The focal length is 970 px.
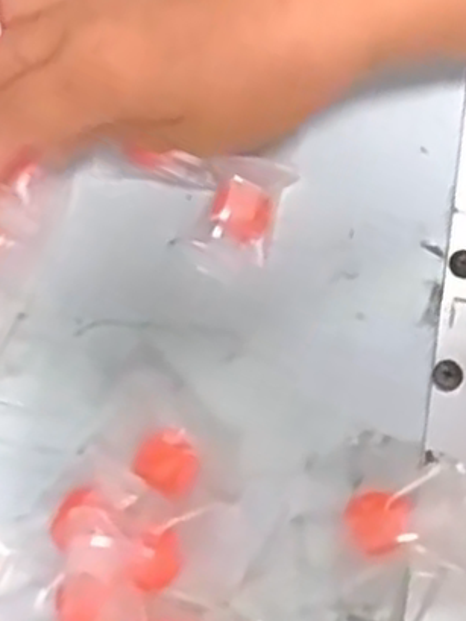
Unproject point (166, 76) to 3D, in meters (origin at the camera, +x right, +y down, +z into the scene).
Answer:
(-0.020, -0.071, 0.291)

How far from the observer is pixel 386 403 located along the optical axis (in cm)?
33.2

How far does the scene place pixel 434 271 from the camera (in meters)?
0.337

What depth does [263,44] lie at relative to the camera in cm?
28.3

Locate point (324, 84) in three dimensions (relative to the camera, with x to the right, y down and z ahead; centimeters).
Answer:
(2.8, -6.9, 29.2)

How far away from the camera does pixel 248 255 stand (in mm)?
343

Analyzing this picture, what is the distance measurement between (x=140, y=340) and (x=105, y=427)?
0.101 ft

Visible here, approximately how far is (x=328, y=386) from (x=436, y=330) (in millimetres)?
42

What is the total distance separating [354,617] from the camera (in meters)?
0.320

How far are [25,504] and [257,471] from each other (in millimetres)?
78

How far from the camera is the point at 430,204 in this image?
342mm

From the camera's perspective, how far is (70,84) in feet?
0.980

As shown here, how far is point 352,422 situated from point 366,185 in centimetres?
8.4

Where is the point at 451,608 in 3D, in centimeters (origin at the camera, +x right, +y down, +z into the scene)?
(6.9, 9.2, 31.4)

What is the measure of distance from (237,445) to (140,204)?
9.3 centimetres

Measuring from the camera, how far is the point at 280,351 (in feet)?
1.112

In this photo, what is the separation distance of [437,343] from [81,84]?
14.7 centimetres

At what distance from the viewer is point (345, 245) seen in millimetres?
343
